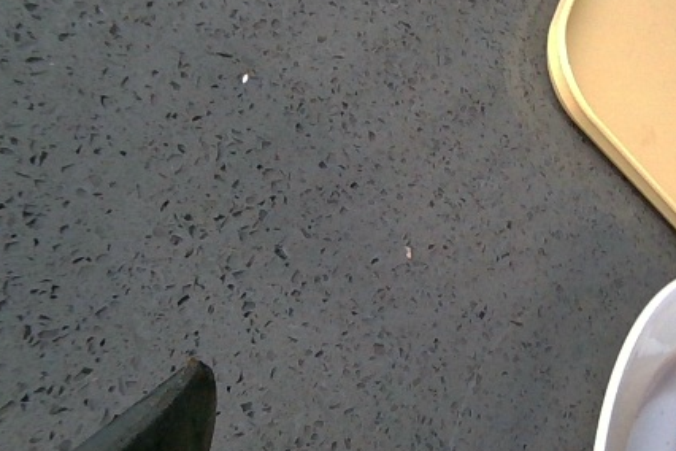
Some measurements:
Am I, at my fingertips, closer than 40 cm to the plate at (646,435)? (Y/N)
Answer:
Y
